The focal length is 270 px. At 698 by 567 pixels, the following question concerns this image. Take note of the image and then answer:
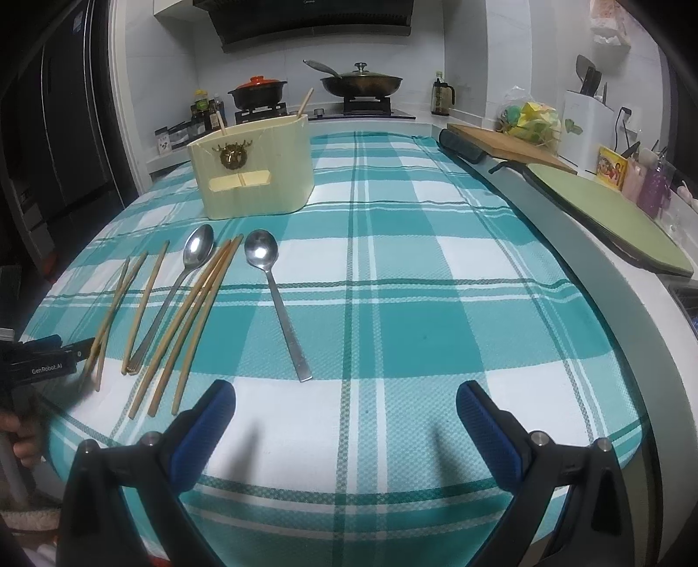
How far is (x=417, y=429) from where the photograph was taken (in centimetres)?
14.0

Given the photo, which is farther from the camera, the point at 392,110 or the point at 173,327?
the point at 392,110

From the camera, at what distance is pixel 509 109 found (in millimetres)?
558

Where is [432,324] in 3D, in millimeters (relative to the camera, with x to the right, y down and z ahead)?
(68, 17, 198)

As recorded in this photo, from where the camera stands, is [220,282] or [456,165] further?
[456,165]

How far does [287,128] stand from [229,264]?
0.579 feet

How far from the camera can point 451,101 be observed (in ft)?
2.900

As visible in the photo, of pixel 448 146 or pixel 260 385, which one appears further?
pixel 448 146

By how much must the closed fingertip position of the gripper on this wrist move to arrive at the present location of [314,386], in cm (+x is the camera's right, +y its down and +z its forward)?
(-2.0, 1.8, 3.8)

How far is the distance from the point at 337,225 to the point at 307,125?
0.578ft

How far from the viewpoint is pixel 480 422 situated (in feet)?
0.266

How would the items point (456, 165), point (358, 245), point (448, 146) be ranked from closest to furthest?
1. point (358, 245)
2. point (456, 165)
3. point (448, 146)

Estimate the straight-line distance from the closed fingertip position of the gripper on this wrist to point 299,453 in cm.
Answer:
5.6

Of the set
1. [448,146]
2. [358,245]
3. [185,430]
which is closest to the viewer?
[185,430]

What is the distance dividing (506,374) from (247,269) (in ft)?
0.825

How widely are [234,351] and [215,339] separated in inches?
0.96

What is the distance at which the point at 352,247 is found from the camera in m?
0.278

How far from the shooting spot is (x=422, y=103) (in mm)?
1029

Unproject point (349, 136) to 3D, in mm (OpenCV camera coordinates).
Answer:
(14, -499, 702)

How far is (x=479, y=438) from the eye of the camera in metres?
0.080

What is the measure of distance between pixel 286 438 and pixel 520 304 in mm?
218

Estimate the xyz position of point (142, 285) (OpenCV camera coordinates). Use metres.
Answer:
(-0.244, -0.019, 0.256)

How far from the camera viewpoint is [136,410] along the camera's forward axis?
0.145 meters

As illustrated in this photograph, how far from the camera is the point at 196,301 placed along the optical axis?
0.227m

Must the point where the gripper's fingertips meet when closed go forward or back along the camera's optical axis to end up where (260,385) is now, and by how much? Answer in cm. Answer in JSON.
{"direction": "forward", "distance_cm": 3.9}

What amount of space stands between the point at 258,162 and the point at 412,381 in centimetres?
29.9

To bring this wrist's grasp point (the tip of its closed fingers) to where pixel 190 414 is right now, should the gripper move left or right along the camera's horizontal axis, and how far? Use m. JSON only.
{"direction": "left", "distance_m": 0.053}
